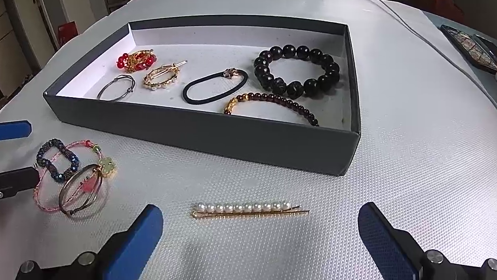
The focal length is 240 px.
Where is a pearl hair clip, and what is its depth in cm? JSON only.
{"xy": [202, 210], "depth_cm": 13.8}
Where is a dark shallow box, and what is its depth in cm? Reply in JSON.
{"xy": [266, 133], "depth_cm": 13.8}
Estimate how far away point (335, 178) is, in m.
0.153
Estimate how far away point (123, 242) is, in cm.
7.4
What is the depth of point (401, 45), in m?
0.289
